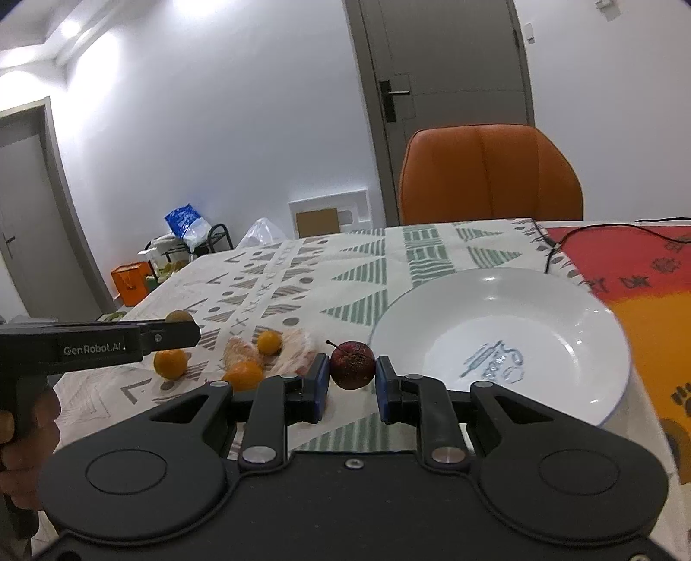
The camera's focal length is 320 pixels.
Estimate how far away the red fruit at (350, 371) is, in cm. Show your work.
Real size: about 2.1 cm
Endpoints: (350, 341), (350, 389)
Apparent size = 389 - 341 = 48 px
Depth = focal length * real size / apparent size = 320 * 2.1 / 48 = 14.0 cm
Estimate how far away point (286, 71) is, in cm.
143.3
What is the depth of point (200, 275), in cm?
54.9
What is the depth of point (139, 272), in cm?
205.9
